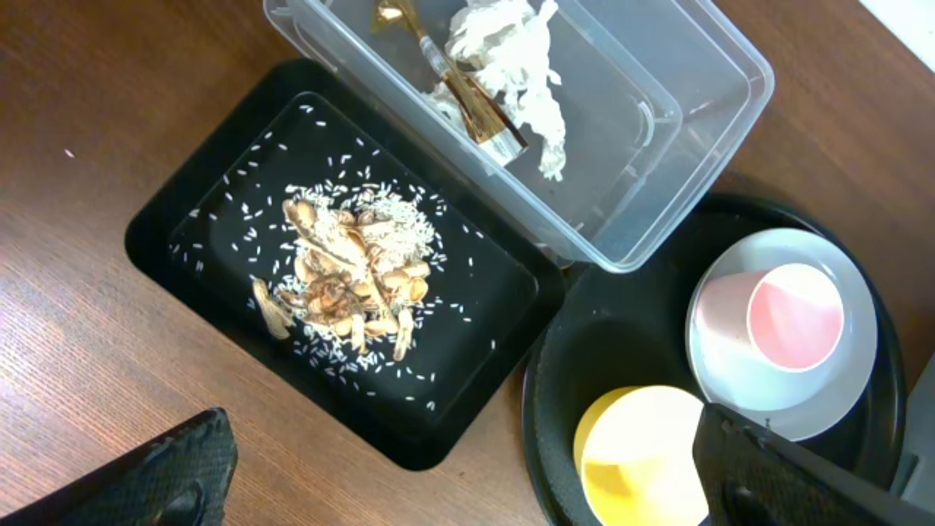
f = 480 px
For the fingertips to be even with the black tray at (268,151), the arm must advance 29.2 cm.
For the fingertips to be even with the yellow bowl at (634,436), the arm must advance 22.9 cm.
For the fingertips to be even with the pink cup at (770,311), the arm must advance 21.5 cm.
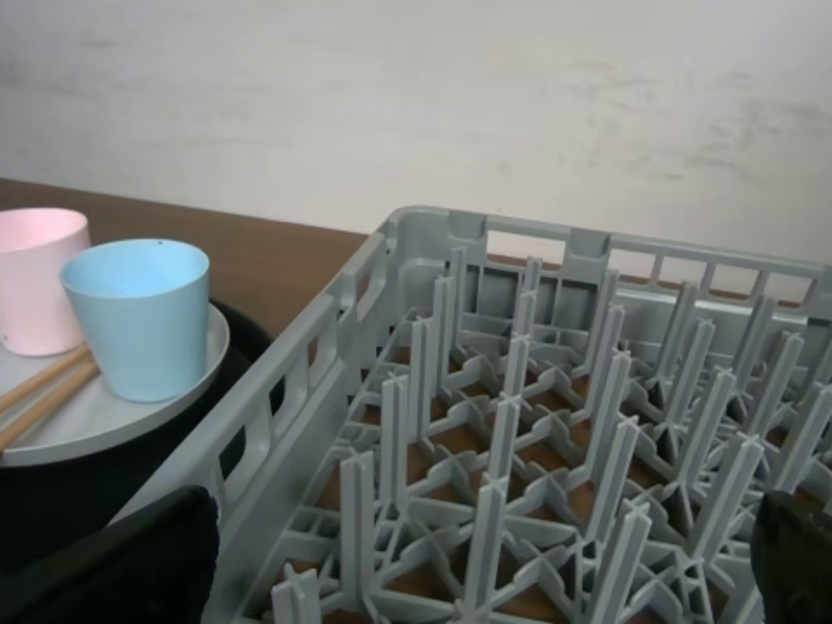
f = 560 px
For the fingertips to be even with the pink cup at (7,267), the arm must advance 24.7 cm.
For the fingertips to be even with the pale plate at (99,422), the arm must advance 20.5 cm.
